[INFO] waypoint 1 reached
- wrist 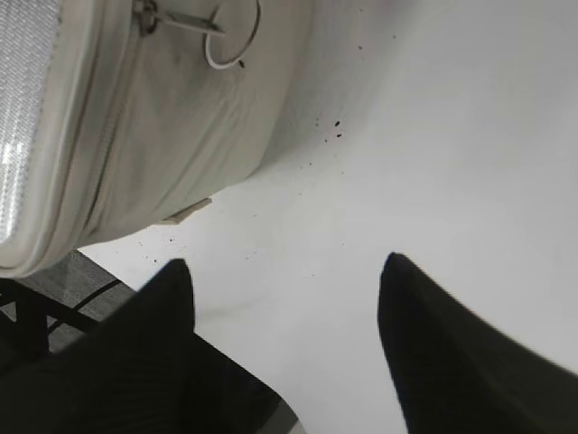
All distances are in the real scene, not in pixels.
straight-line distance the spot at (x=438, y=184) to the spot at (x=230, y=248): 13.6 centimetres
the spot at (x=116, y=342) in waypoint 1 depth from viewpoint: 7.9 centimetres
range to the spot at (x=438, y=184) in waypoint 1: 22.3 centimetres
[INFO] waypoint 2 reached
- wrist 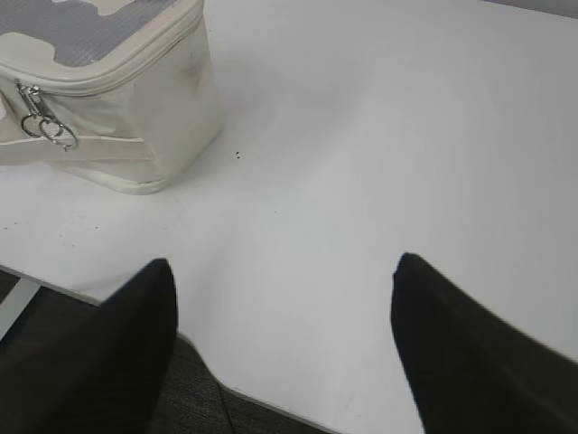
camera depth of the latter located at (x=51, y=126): 37.1 centimetres
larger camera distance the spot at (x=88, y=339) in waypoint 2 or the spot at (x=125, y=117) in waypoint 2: The spot at (x=125, y=117) in waypoint 2
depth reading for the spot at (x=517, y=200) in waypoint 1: 21.0 centimetres
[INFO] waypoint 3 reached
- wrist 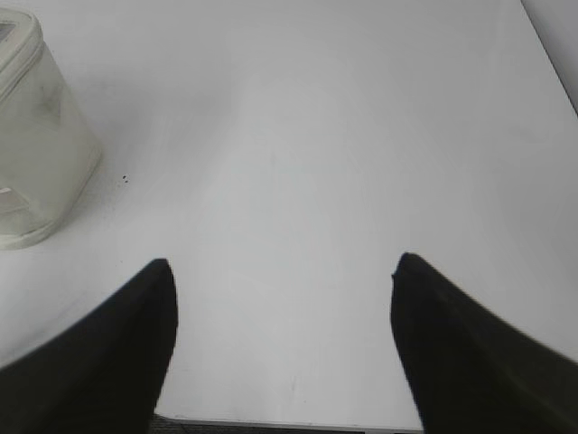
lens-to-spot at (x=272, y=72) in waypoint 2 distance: 54.6 centimetres
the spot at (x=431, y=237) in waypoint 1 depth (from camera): 23.2 centimetres
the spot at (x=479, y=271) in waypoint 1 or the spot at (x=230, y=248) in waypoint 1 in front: The spot at (x=479, y=271) in waypoint 1
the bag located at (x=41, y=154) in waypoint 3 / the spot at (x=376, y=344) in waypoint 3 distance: 29.9 centimetres
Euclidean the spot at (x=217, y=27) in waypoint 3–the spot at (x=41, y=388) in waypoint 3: 59.2 centimetres
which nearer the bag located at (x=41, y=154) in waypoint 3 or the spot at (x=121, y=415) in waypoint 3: The spot at (x=121, y=415) in waypoint 3
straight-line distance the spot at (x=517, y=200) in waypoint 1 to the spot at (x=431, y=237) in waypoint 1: 4.4 centimetres
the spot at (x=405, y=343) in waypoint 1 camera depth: 10.0 centimetres
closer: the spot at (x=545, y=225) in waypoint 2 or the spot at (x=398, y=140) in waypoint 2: The spot at (x=545, y=225) in waypoint 2
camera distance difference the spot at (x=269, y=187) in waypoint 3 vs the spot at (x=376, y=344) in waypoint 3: 9.2 centimetres
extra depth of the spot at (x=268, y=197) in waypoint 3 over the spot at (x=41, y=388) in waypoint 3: 35.6 centimetres
